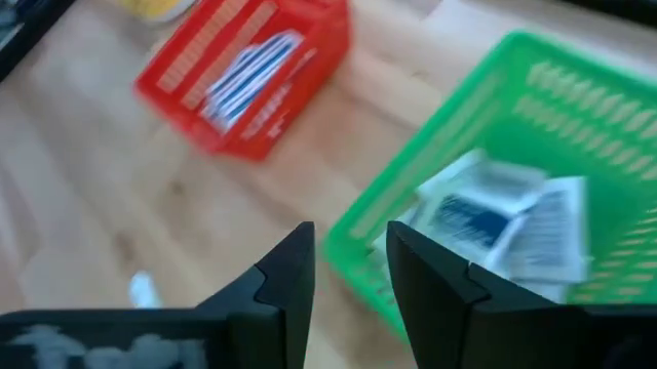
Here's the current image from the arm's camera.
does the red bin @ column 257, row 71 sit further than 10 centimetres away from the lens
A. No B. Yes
B
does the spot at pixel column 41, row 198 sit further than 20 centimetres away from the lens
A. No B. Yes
B
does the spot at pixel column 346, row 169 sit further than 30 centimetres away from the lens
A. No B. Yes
A
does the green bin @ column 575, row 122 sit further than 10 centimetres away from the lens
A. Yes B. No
A
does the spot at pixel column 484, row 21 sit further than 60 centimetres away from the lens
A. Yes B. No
B
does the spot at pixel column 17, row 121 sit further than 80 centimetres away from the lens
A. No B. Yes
A
